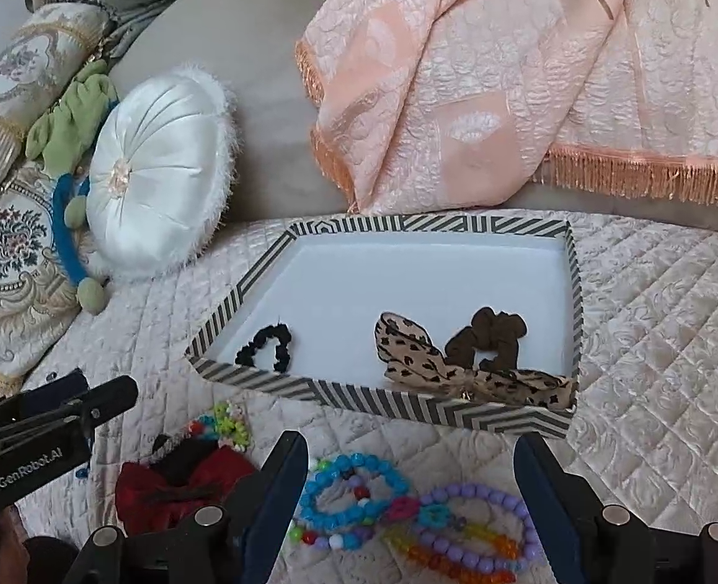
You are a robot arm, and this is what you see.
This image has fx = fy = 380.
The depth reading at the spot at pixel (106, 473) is 281 mm.
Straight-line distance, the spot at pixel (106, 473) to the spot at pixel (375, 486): 270 mm.
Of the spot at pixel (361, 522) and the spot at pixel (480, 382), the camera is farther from the spot at pixel (480, 382).
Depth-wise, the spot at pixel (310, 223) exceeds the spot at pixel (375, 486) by 249 mm.
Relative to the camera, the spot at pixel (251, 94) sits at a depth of 560 mm.
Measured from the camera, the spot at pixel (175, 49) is 583 mm away.
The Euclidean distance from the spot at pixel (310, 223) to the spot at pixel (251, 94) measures 290 mm.
